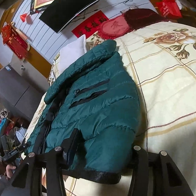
Using depth, how far is the surface at (x=122, y=159) from the surface at (x=119, y=182) (mm)? Reply in plain English. -> Just about 42 mm.
Using depth, how far is the surface at (x=97, y=89) from the surface at (x=66, y=89) (mm)? Reply in plain English. -> Just about 205 mm.
Using depth, how far is the surface at (x=148, y=132) from the surface at (x=78, y=41) (mm)? Reply in plain English. -> Just about 1063 mm.
The surface at (x=122, y=159) and the surface at (x=148, y=132): which is further from the camera? Reply in plain English. -> The surface at (x=148, y=132) is farther.
Can you see whether the surface at (x=97, y=89) or the surface at (x=119, y=182) is farther from the camera? Reply in plain English. -> My answer is the surface at (x=97, y=89).
Tell which is farther away: the surface at (x=122, y=147) or the surface at (x=78, y=41). Reply in plain English. -> the surface at (x=78, y=41)
What depth would a depth sensor at the camera report for the surface at (x=66, y=89) (mm)? Reply in plain English. -> 355 mm, roughly.
